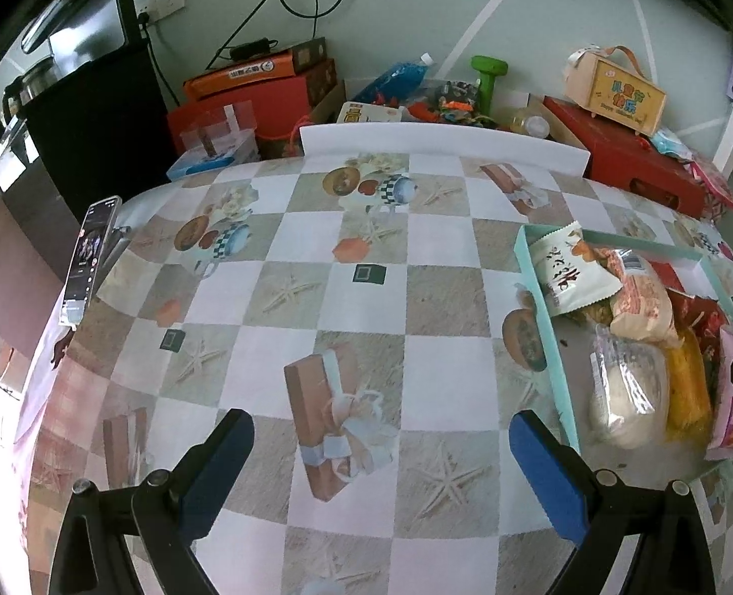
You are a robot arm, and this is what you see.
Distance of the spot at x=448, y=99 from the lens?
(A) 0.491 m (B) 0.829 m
A
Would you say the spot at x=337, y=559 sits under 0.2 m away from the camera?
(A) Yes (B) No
A
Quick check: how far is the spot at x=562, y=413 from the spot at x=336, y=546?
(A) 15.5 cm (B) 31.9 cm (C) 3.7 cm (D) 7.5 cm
A
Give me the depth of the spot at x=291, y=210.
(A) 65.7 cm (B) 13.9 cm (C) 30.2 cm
C
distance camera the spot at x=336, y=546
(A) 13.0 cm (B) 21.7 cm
A
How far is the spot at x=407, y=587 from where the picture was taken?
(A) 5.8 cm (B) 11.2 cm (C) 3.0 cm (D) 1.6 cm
B
